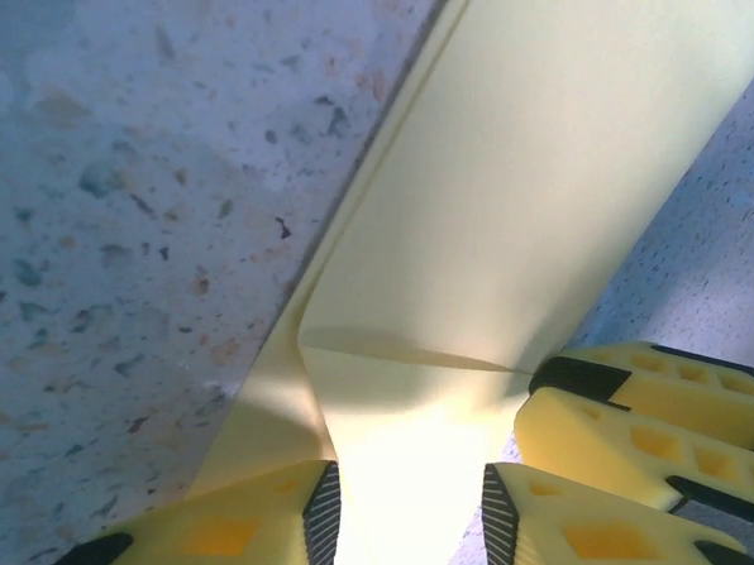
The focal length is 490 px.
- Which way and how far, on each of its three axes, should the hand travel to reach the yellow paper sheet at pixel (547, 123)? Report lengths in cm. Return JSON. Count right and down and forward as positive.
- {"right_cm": 2.4, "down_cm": -6.1, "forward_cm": 2.7}
